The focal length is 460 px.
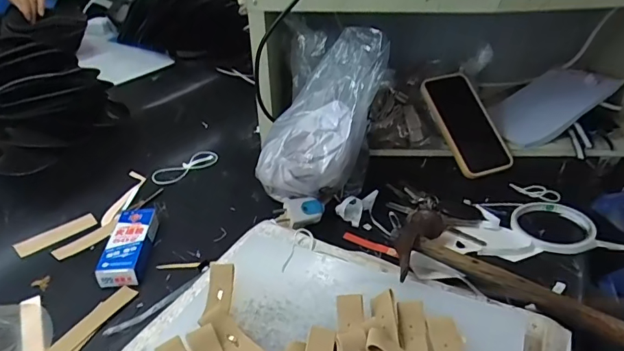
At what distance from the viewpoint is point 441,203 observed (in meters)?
0.56

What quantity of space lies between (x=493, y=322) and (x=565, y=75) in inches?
21.04

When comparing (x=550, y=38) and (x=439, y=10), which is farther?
(x=550, y=38)

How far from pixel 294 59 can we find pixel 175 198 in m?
0.24

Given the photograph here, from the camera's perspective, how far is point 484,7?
55.4 cm

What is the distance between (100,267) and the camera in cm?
46.9

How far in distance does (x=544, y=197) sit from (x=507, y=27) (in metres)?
0.23

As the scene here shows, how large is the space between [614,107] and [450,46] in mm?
263

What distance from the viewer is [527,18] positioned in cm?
58.7

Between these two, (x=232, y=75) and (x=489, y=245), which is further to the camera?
(x=232, y=75)

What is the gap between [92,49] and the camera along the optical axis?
1012 millimetres

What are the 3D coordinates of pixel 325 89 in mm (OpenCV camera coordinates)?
(16, -106, 566)

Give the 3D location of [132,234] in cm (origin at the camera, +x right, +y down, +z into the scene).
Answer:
(-19.9, 6.6, 51.0)

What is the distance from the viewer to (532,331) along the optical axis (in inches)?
15.06

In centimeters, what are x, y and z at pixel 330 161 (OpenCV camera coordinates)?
(2.0, -1.6, 51.5)

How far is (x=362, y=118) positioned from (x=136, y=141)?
0.33 meters

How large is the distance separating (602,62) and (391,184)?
0.44 meters

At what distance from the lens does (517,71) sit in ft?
2.59

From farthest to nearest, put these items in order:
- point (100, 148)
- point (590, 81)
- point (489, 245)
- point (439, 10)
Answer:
point (590, 81) > point (100, 148) > point (439, 10) > point (489, 245)

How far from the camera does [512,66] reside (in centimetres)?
76.9

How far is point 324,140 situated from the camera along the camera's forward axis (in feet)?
1.72

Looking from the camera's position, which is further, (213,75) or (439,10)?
(213,75)

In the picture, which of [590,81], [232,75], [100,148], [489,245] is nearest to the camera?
[489,245]
